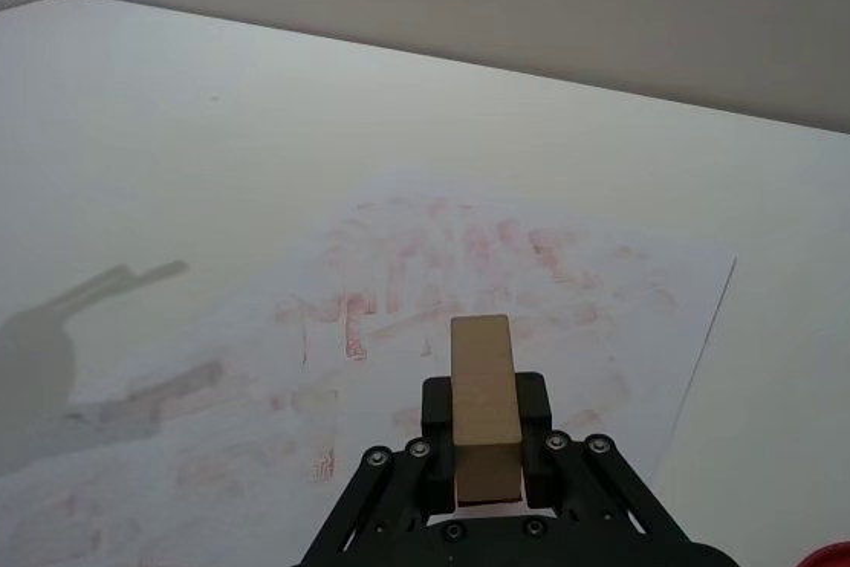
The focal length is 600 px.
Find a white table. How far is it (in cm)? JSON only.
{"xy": [211, 101], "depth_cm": 46.5}
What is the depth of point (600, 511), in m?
0.127
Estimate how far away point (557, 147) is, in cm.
38.4
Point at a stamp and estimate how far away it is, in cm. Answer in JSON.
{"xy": [483, 361], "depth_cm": 17.5}
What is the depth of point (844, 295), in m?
0.271
